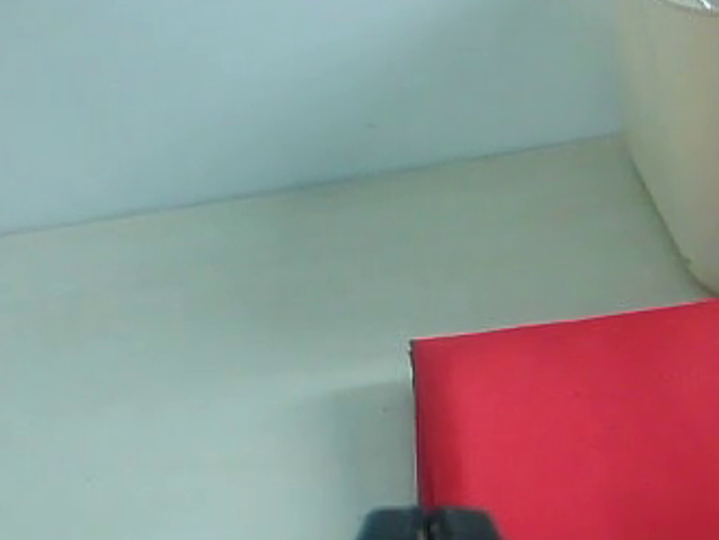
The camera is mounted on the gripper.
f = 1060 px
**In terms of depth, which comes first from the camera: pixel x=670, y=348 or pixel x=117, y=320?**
Pixel x=670, y=348

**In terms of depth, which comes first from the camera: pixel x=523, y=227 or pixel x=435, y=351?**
Pixel x=435, y=351

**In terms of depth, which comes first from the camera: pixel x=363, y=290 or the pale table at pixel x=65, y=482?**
The pale table at pixel x=65, y=482

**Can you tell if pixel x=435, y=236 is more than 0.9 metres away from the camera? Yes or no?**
No

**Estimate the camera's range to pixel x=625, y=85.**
Roughly 0.628 metres

